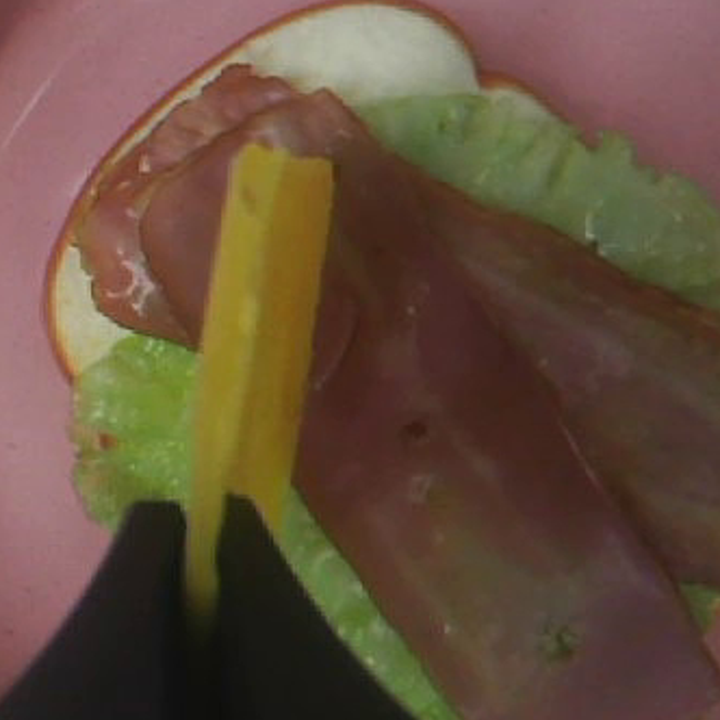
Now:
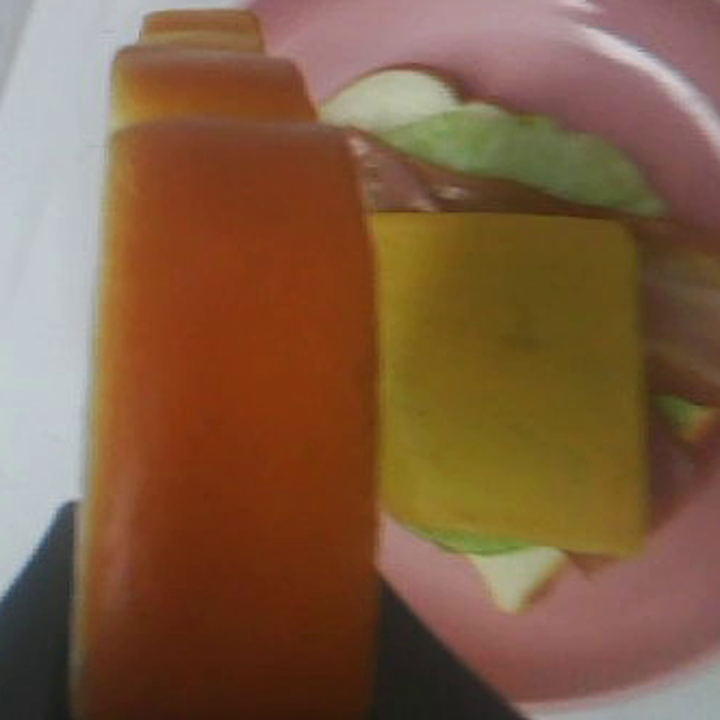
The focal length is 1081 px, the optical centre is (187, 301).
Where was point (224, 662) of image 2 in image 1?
moved
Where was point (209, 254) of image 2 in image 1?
moved
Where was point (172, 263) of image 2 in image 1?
moved
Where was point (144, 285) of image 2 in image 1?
moved
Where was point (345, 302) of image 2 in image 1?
moved
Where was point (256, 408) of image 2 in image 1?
moved
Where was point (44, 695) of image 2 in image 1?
on the gripper
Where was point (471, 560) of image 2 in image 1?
out of view
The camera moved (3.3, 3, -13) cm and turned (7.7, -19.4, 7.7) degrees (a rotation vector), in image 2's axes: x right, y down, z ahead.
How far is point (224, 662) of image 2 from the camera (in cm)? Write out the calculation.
Match in image 1: it moved, so can't triangulate
Estimated depth ≈ 6.7 cm
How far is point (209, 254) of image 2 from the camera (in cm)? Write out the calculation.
Match in image 1: it moved, so can't triangulate
Estimated depth ≈ 6.9 cm
